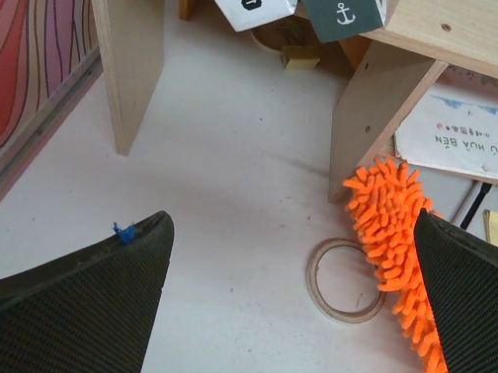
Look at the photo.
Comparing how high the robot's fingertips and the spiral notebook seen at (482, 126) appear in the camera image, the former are lower.
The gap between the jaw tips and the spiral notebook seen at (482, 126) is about 34.8cm.
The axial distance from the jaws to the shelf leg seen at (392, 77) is 22.8cm.
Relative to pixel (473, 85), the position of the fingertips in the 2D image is lower.
